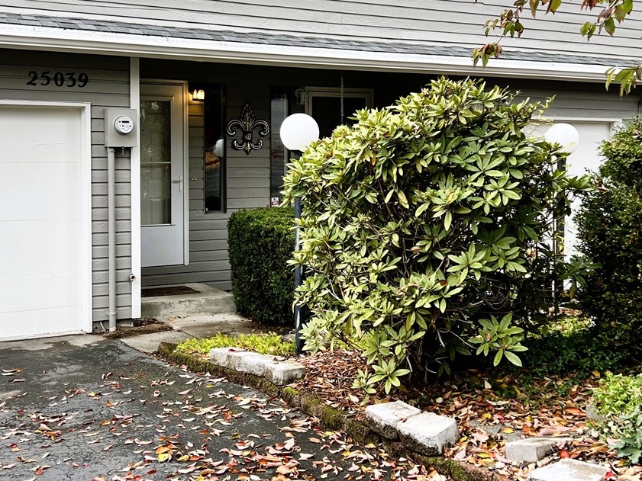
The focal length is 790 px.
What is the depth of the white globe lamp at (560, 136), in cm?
559.4
